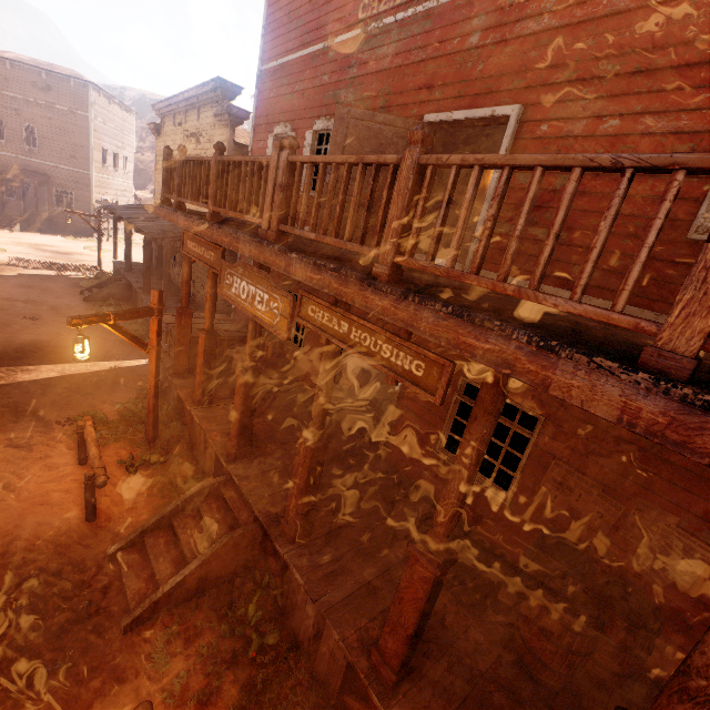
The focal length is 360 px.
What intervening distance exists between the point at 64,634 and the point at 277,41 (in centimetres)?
1309

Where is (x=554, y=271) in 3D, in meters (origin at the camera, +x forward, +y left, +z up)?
(4.80, -2.69, 1.13)

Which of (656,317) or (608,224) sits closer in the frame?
(608,224)

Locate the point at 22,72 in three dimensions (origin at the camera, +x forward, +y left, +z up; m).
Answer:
(25.09, 23.49, 19.96)

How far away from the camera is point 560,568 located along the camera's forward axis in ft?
14.1

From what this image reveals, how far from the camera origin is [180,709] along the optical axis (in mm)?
3857

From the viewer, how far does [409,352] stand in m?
2.61

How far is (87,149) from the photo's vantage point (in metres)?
27.2

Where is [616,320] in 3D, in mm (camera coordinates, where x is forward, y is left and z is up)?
(1743, -1283, 172)

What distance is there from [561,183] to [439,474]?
487 cm

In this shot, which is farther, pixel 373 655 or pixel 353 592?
pixel 353 592

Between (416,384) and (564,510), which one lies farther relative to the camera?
(564,510)

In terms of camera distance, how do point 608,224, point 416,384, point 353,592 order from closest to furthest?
point 608,224
point 416,384
point 353,592

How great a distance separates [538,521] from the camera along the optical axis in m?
5.13

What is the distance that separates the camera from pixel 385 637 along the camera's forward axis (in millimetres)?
3619

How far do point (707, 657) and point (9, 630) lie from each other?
655cm

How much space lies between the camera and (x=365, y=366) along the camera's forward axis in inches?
483

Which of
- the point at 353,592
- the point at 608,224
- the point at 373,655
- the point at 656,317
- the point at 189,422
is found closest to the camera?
the point at 608,224

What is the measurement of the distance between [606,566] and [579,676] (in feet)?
4.13

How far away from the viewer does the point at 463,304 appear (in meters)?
2.43

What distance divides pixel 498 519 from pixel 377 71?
8.48 metres

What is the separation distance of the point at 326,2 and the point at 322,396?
9.24m

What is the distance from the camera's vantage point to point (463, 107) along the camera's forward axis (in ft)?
18.6
